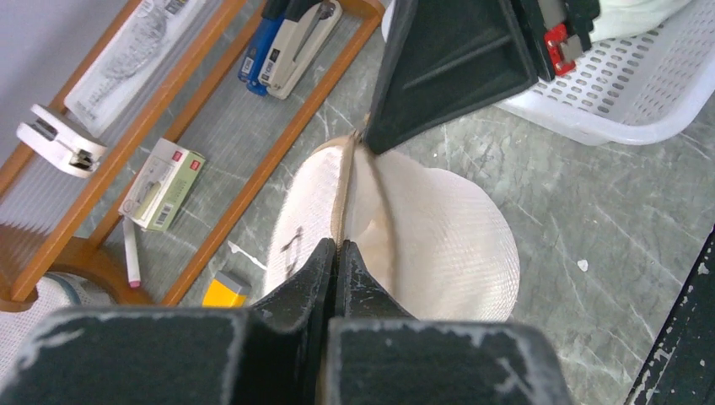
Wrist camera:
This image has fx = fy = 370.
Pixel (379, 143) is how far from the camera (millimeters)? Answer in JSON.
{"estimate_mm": 180}
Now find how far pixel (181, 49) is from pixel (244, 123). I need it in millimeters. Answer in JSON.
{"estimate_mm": 154}
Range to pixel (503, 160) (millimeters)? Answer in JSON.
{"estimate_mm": 385}
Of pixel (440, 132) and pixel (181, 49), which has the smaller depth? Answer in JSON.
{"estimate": "pixel (181, 49)"}
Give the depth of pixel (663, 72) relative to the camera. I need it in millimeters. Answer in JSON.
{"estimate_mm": 325}
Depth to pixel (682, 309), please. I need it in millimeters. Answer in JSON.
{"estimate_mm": 305}
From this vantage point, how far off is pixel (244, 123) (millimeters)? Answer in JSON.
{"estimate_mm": 505}
